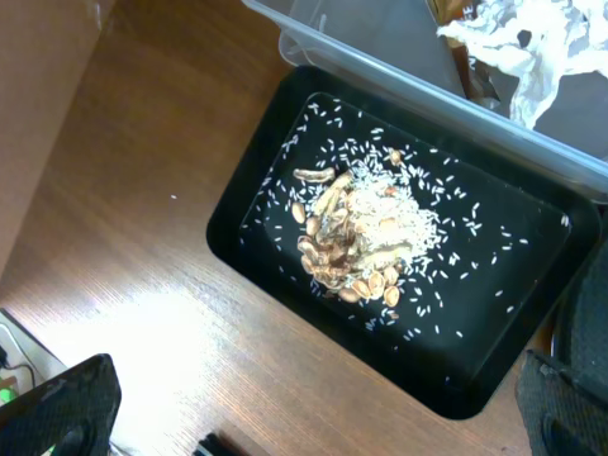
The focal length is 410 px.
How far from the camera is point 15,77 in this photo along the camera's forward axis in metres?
0.439

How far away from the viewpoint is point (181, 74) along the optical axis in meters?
0.449

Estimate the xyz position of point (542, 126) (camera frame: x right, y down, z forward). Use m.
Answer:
(0.187, -0.080, 0.313)

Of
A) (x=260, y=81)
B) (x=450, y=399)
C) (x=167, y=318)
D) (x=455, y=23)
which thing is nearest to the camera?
(x=455, y=23)

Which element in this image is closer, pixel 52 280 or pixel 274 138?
pixel 274 138

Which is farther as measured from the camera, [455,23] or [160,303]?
[160,303]

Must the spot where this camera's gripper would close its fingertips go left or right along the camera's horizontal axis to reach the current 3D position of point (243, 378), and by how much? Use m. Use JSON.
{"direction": "left", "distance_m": 0.063}

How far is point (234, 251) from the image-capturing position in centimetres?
40.7

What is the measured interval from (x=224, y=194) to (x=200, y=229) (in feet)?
0.228

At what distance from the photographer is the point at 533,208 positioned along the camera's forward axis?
1.028ft

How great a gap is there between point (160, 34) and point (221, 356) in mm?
355

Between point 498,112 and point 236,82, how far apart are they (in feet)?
0.828

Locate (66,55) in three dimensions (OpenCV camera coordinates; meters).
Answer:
(-0.268, -0.196, 0.474)

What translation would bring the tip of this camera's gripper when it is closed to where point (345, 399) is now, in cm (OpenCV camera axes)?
(3.4, 12.2, 27.5)

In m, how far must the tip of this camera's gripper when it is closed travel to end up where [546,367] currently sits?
0.049

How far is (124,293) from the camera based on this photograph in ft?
1.543

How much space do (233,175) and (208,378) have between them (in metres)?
0.210

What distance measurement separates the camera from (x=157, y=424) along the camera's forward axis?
0.448 metres

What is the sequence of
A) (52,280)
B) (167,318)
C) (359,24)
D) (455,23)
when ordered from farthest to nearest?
(52,280) > (167,318) > (359,24) > (455,23)

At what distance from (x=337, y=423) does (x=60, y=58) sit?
486mm

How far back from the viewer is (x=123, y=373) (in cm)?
46.8

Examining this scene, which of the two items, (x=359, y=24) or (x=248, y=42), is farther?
(x=248, y=42)

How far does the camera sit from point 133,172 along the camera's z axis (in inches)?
18.50

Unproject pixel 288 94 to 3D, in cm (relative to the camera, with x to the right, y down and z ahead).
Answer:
(-1.4, -12.1, 37.5)

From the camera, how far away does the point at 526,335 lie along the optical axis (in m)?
0.297

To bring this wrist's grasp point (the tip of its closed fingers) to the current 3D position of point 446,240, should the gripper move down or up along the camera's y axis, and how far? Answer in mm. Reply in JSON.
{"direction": "up", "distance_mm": 24}

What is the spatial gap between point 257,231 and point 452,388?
223 mm
